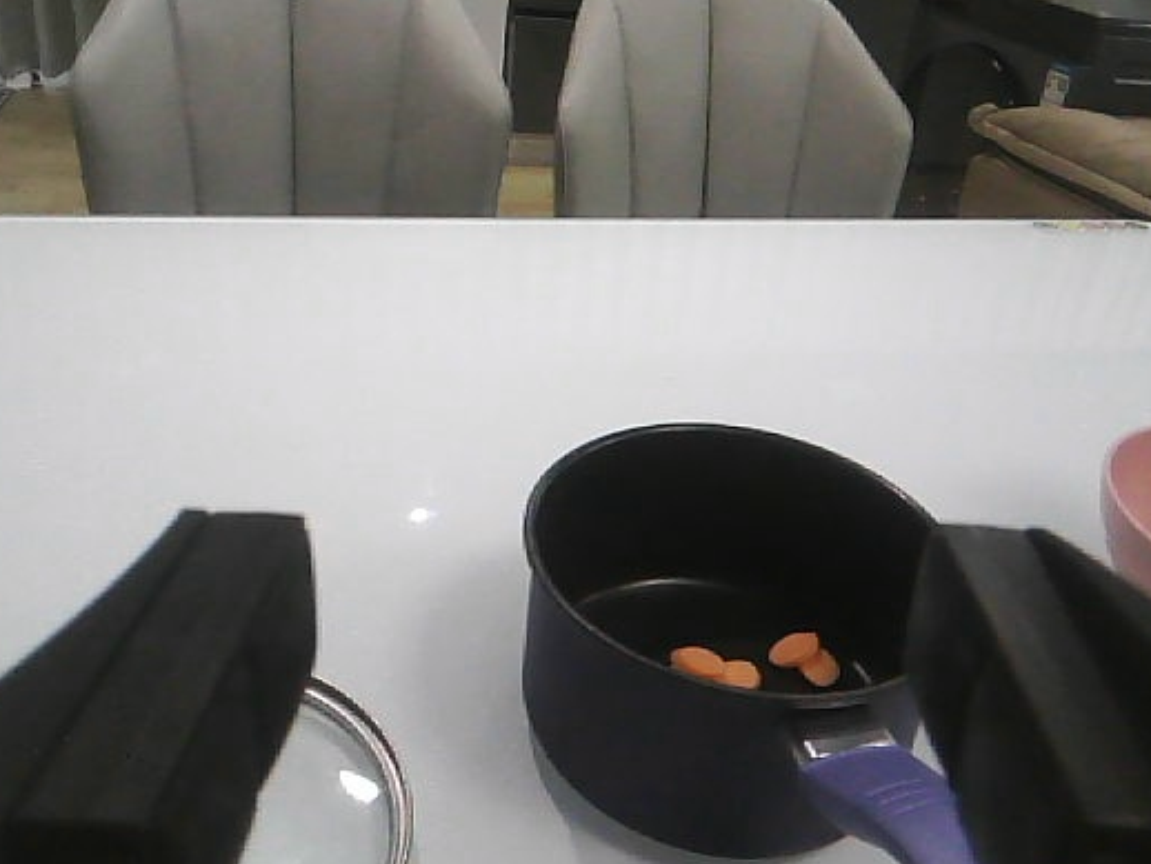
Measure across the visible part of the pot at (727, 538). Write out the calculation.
Actual size ≈ 17.6 cm
Edge pixels: (699, 425), (767, 855)
Size in the image = √((767 − 699)² + (855 − 425)²) = 435 px
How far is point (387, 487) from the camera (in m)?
0.58
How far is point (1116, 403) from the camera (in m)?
0.76
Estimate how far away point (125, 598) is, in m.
0.09
